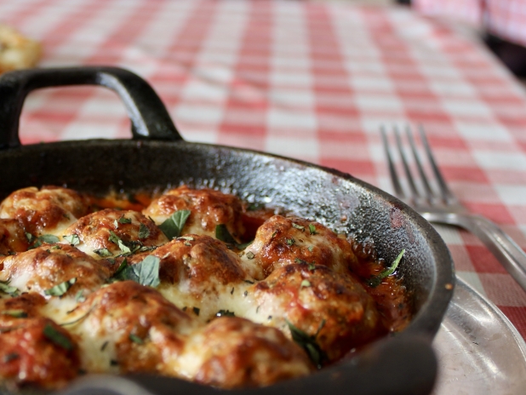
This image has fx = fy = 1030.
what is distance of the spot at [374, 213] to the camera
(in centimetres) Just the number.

29.9

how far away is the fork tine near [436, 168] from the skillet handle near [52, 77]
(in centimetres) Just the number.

16.5

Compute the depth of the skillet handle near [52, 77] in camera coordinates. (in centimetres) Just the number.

34.2

